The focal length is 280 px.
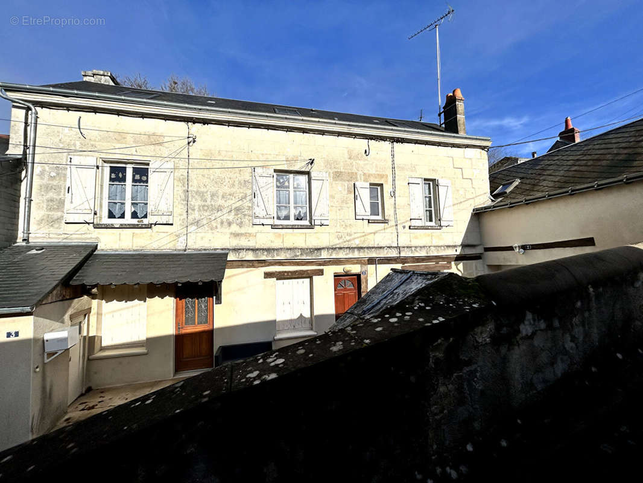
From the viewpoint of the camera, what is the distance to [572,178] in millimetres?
7453

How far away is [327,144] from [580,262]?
6856 millimetres

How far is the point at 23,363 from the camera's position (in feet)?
13.7

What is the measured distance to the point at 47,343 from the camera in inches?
175

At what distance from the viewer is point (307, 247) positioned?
735cm

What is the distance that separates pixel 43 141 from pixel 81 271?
3127mm

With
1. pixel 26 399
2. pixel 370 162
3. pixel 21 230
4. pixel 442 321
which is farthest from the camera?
pixel 370 162

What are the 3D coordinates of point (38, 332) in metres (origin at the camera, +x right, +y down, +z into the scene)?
(-4.43, 1.42, 4.36)

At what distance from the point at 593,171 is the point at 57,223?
42.0 feet

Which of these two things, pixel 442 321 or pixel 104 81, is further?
pixel 104 81

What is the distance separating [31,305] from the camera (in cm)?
404

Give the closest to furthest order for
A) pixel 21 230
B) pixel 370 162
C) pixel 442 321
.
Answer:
pixel 442 321 < pixel 21 230 < pixel 370 162

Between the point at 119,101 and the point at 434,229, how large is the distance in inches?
346

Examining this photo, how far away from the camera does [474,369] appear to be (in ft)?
4.31

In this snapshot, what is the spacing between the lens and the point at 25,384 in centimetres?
418

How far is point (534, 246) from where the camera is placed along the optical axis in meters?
7.43

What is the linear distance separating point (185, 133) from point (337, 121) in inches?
156

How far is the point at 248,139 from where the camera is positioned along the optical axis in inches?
285

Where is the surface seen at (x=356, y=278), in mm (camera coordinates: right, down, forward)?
(976, 1027, 7824)

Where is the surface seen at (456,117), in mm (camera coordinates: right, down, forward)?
(4749, -4366, 9797)

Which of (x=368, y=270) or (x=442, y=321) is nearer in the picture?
(x=442, y=321)

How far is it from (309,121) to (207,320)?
577 cm

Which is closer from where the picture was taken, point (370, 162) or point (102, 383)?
point (102, 383)
